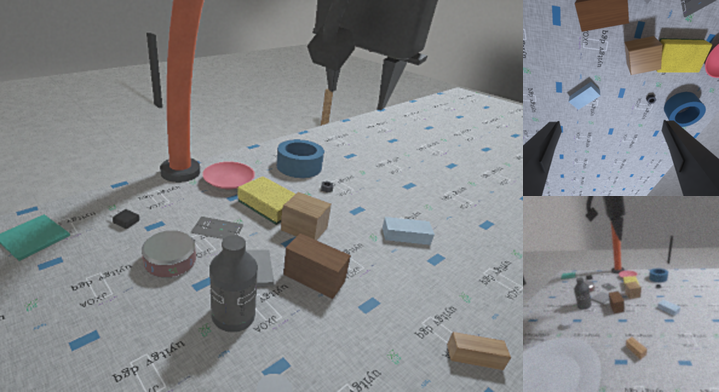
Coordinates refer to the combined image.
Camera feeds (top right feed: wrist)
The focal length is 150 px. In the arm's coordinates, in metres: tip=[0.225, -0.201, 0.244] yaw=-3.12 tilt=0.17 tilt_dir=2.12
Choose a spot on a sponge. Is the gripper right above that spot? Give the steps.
Sponge: pixel (683, 54)
Going straight down, the gripper lands at: (599, 25)
Error right in the image ≈ 0.191 m
Error up in the image ≈ -0.075 m
Image right, in the arm's axes = (cos(yaw), sin(yaw)) = (cos(-3.12), sin(-3.12)) = (-1.000, -0.022)
Image up, in the arm's axes = (-sin(yaw), cos(yaw)) = (0.022, -1.000)
Move = error right × image right + error up × image up = 0.191 × (-1.000, -0.022) + (-0.075) × (0.022, -1.000) = (-0.193, 0.071) m
New position = tip + move = (0.225, -0.201) + (-0.193, 0.071) = (0.032, -0.130) m
Length of the move = √((-0.193)² + 0.071²) = 0.206 m
Lined up (within 0.02 m)? 0.206 ≥ 0.02, so no
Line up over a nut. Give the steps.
Nut: pixel (652, 100)
Going straight down, the gripper lands at: (599, 25)
Error right in the image ≈ 0.152 m
Error up in the image ≈ -0.235 m
Image right, in the arm's axes = (cos(yaw), sin(yaw)) = (cos(-3.12), sin(-3.12)) = (-1.000, -0.022)
Image up, in the arm's axes = (-sin(yaw), cos(yaw)) = (0.022, -1.000)
Move = error right × image right + error up × image up = 0.152 × (-1.000, -0.022) + (-0.235) × (0.022, -1.000) = (-0.157, 0.232) m
New position = tip + move = (0.225, -0.201) + (-0.157, 0.232) = (0.068, 0.031) m
Length of the move = √((-0.157)² + 0.232²) = 0.280 m
Lined up already (within 0.02 m)? 0.280 ≥ 0.02, so no
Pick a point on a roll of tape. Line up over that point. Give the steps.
Roll of tape: pixel (683, 102)
Going straight down, the gripper lands at: (599, 25)
Error right in the image ≈ 0.230 m
Error up in the image ≈ -0.219 m
Image right, in the arm's axes = (cos(yaw), sin(yaw)) = (cos(-3.12), sin(-3.12)) = (-1.000, -0.022)
Image up, in the arm's axes = (-sin(yaw), cos(yaw)) = (0.022, -1.000)
Move = error right × image right + error up × image up = 0.230 × (-1.000, -0.022) + (-0.219) × (0.022, -1.000) = (-0.235, 0.214) m
New position = tip + move = (0.225, -0.201) + (-0.235, 0.214) = (-0.010, 0.013) m
Length of the move = √((-0.235)² + 0.214²) = 0.318 m
Lined up already (within 0.02 m)? 0.318 ≥ 0.02, so no
